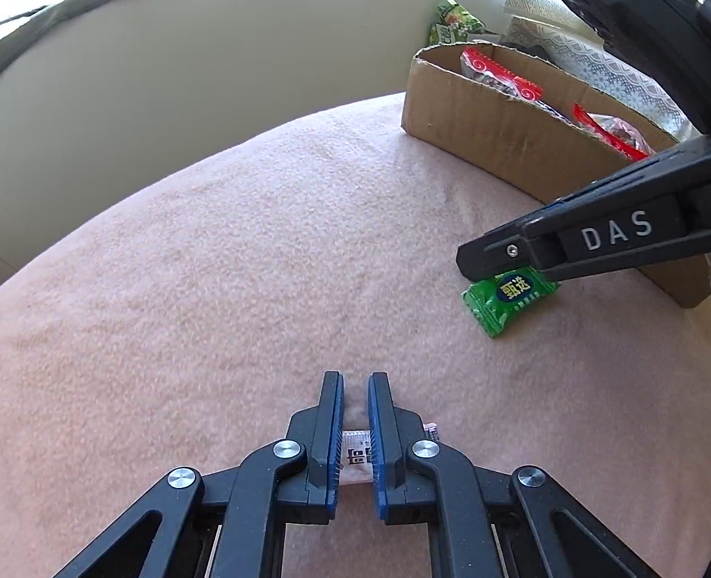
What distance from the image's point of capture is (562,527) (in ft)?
0.163

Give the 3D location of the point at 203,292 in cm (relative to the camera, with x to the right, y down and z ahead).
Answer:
(-7.0, 0.1, 14.6)

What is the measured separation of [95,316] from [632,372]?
0.267m

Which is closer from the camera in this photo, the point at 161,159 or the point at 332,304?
the point at 332,304

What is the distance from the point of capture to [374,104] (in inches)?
10.37

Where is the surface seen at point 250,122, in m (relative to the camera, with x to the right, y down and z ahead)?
(-0.209, -0.333, 0.604)

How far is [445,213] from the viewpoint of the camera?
183mm

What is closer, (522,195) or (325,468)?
(325,468)

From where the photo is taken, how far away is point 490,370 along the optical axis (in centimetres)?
13.0

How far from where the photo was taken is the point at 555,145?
6.16 inches

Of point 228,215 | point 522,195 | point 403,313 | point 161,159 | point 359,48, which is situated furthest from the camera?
point 359,48

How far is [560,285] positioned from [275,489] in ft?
0.518

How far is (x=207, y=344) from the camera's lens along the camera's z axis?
0.430ft

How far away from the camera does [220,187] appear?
192 mm

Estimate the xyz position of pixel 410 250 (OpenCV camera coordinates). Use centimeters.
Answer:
(2.7, -1.9, 16.6)

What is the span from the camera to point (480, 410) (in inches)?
4.72

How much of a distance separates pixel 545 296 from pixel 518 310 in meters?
0.020

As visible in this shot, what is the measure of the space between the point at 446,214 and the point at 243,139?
1.896 ft

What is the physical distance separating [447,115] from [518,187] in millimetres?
66

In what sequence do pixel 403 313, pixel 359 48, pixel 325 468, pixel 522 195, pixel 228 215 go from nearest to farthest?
pixel 325 468 < pixel 403 313 < pixel 228 215 < pixel 522 195 < pixel 359 48

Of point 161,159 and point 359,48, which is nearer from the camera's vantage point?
point 161,159

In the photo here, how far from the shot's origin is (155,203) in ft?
0.597

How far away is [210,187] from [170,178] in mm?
40
